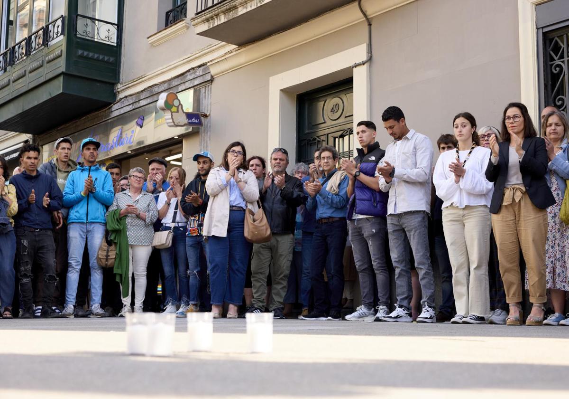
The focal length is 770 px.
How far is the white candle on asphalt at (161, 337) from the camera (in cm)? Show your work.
Opposite edges: (161, 322), (161, 356)
Physical size ≈ 13.7 cm
Size in pixels = 356 - 322 = 34 px
Depth = focal length * physical size / size in pixels = 770 * 13.7 / 34 = 310.3 cm
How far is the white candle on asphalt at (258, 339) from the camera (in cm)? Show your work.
Opposite edges: (260, 322), (260, 353)
Physical size ≈ 13.2 cm
Size in pixels = 353 - 322 = 31 px
Depth = focal length * physical size / size in pixels = 770 * 13.2 / 31 = 327.9 cm
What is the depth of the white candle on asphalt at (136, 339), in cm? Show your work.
Opposite edges: (137, 324), (137, 354)
Physical size ≈ 12.3 cm
Size in pixels = 354 - 324 = 30 px
Depth = focal length * physical size / size in pixels = 770 * 12.3 / 30 = 315.7 cm
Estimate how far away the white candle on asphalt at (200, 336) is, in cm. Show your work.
Opposite edges: (200, 321), (200, 351)
Physical size ≈ 13.4 cm
Size in pixels = 351 - 321 = 30 px
Depth = focal length * physical size / size in pixels = 770 * 13.4 / 30 = 343.9 cm
